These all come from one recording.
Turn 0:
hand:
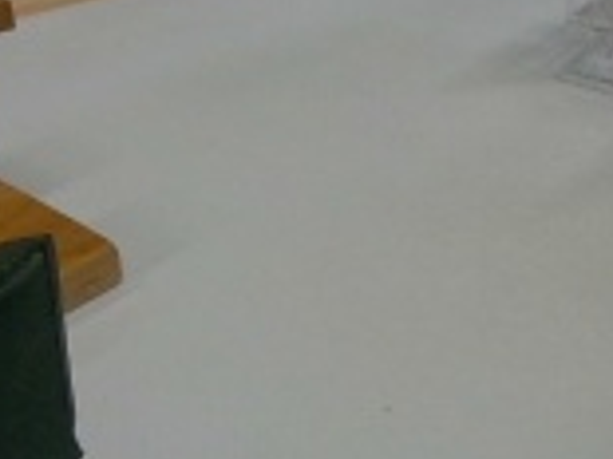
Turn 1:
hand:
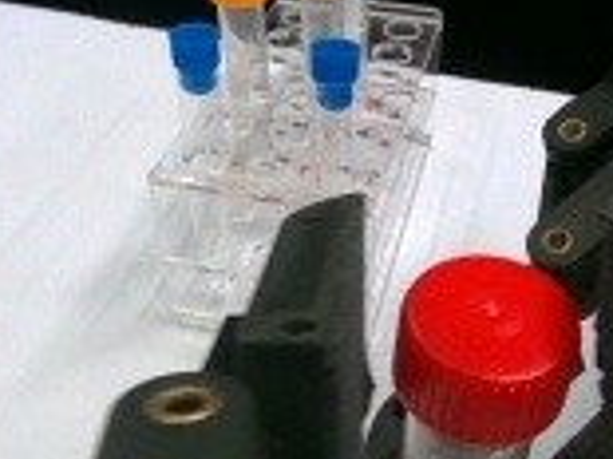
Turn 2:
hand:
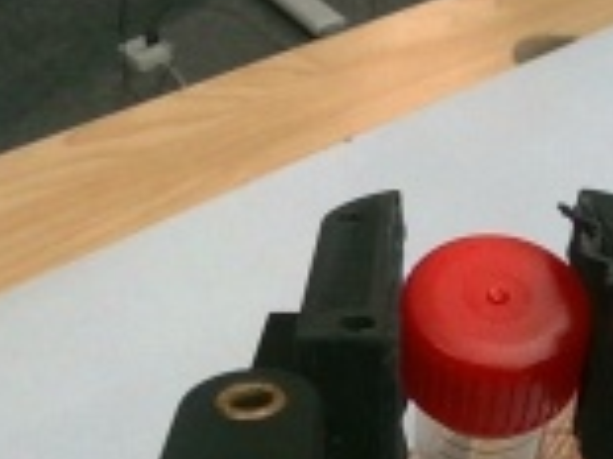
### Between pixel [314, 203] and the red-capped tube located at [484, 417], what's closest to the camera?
the red-capped tube located at [484, 417]

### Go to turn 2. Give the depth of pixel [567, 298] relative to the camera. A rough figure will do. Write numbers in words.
eighty-six millimetres

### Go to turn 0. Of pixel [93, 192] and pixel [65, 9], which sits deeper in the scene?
pixel [65, 9]

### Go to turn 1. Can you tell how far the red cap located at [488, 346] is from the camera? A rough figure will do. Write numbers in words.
ninety-three millimetres

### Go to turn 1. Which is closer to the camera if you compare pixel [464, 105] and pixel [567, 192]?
pixel [567, 192]

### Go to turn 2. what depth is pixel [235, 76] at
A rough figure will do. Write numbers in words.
four hundred twenty-one millimetres

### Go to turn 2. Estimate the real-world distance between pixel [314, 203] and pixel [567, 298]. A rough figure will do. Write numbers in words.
two hundred thirty-eight millimetres

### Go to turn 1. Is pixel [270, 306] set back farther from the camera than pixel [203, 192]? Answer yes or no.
no

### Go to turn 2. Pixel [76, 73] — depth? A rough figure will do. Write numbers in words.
one thousand five hundred thirty-five millimetres

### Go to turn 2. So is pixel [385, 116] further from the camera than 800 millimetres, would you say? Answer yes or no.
no

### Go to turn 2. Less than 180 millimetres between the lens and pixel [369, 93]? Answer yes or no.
no

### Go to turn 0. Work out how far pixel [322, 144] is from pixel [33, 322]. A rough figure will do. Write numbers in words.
two hundred eighty-nine millimetres

